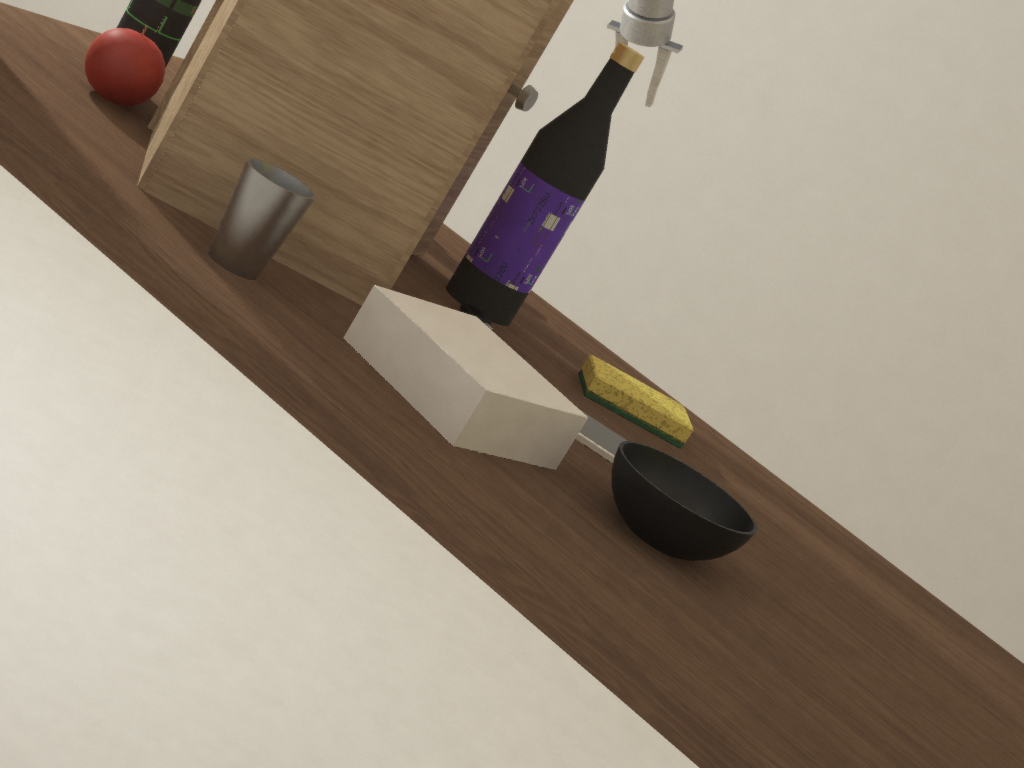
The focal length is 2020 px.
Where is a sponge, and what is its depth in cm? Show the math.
Location: (635, 401)
Edge pixels: (580, 371), (691, 432)
Size in pixels = √((691 - 580)² + (432 - 371)²) = 127 px
Real size ≈ 12.5 cm
Depth = focal length · real size / size in pixels = 2020 · 12.5 / 127 = 198.8 cm
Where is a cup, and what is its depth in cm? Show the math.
Location: (259, 218)
Edge pixels: (228, 203), (286, 238)
Size in pixels = √((286 - 228)² + (238 - 203)²) = 68 px
Real size ≈ 5.6 cm
Depth = focal length · real size / size in pixels = 2020 · 5.6 / 68 = 166.4 cm
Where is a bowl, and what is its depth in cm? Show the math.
Location: (669, 516)
Edge pixels: (612, 467), (735, 549)
Size in pixels = √((735 - 612)² + (549 - 467)²) = 148 px
Real size ≈ 11.8 cm
Depth = focal length · real size / size in pixels = 2020 · 11.8 / 148 = 161.1 cm
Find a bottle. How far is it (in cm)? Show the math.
Location: (542, 198)
Edge pixels: (521, 161), (585, 199)
Size in pixels = √((585 - 521)² + (199 - 161)²) = 74 px
Real size ≈ 7.4 cm
Depth = focal length · real size / size in pixels = 2020 · 7.4 / 74 = 202.0 cm
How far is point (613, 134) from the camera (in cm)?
489.0
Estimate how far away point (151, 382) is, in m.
4.044
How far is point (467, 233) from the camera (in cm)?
502.2
